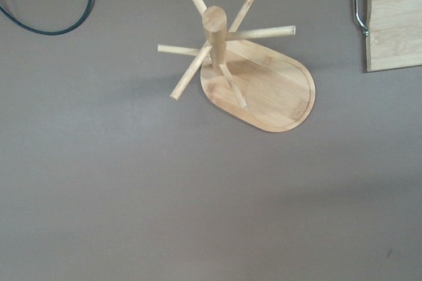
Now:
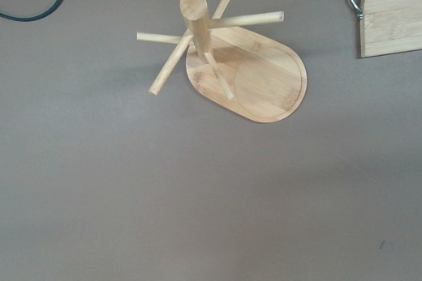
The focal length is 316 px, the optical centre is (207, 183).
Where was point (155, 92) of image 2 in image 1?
[176, 97]
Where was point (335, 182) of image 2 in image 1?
[342, 191]
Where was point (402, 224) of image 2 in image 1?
[409, 234]
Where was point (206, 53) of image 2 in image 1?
[221, 65]
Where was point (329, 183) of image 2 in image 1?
[337, 191]
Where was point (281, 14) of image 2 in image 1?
[292, 28]
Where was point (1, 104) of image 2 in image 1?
[25, 111]
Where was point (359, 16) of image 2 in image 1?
[365, 33]
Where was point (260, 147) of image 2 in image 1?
[269, 156]
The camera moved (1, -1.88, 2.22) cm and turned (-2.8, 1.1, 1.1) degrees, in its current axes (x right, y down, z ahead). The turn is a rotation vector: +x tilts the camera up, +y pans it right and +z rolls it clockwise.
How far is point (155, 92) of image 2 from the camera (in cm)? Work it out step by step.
In image 1: (176, 97)
Lens distortion: small
With the camera's turn undone = (176, 97) rotated by (2.8, -1.1, -1.1) degrees = (168, 81)
Parallax in x = 168 − 155 = 13 px
Pixels from centre = 168 − 207 = -39 px
Depth = (focal length × move right − pixels from centre × move ahead) ÷ parallax = (316 × 1 − (-39) × 2.22) ÷ 13 = (316 − (-86.58)) ÷ 13 = 402.58 ÷ 13 = 31.0 cm
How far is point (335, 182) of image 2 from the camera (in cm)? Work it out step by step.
In image 1: (342, 191)
Lens distortion: small
With the camera's turn undone = (342, 191) rotated by (2.8, -1.1, -1.1) degrees = (335, 173)
Parallax in y = 173 − 182 = -9 px, too small to triangulate
Estimated depth ≈ 60.1 cm
